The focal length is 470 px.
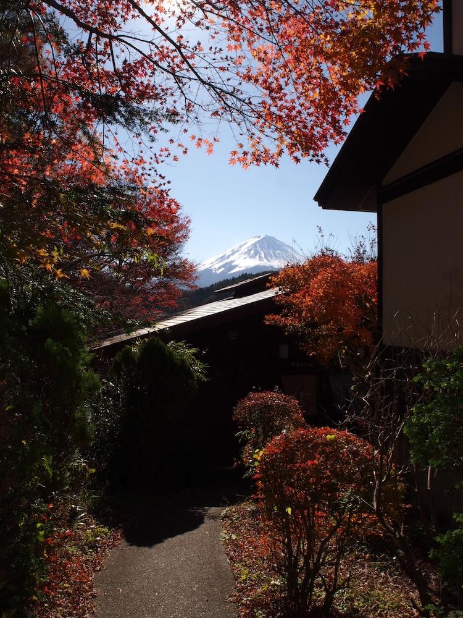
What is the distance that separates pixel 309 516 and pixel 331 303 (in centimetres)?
675

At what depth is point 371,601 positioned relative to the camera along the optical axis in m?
4.84

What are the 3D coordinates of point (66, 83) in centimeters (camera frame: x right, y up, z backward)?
(-228, 312, -648)

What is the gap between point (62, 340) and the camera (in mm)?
5297

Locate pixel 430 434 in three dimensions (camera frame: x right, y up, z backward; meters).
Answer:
(1.34, -0.84, -3.15)

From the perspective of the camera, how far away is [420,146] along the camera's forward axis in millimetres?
7348

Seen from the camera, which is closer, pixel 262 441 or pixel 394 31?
pixel 394 31

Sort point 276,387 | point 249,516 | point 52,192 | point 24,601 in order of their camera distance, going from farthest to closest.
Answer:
point 276,387
point 249,516
point 52,192
point 24,601

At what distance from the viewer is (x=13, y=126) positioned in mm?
6637

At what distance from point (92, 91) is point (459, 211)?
5419 millimetres

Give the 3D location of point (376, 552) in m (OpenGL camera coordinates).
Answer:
(1.91, -3.21, -6.17)

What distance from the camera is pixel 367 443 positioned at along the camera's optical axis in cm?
494

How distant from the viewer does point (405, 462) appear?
7.26 m

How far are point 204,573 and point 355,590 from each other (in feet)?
5.75

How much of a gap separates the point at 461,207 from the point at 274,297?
689 cm

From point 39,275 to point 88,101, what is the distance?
278cm

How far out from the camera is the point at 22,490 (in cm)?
381

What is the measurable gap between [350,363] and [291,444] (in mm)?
1436

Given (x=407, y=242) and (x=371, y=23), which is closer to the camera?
(x=371, y=23)

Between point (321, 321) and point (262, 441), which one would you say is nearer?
point (262, 441)

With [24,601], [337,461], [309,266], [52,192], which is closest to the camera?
[24,601]

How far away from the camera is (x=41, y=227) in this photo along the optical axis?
633 cm

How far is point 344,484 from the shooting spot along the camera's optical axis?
4344 mm
